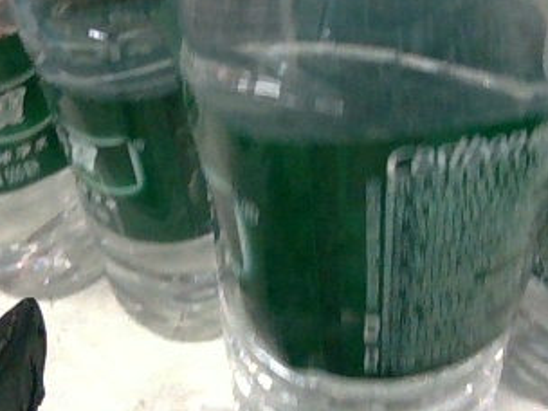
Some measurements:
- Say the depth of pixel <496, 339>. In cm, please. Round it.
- Approx. 13 centimeters.
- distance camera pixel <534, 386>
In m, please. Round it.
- Approx. 0.23 meters.
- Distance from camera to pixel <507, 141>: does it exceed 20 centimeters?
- Nope.
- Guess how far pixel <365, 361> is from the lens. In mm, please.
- Approx. 117 millimeters.
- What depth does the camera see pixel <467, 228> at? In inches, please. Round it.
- Approx. 4 inches.
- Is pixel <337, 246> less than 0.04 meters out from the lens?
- Nope.
